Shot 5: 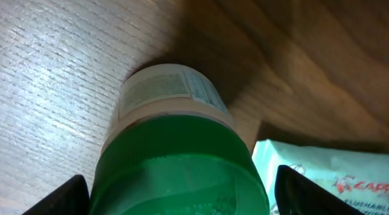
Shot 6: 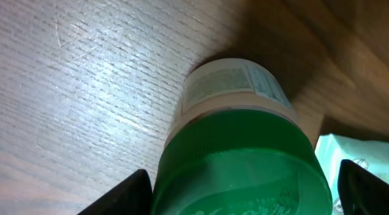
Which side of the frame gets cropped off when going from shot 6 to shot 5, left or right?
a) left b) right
a)
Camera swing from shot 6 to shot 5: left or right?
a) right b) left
a)
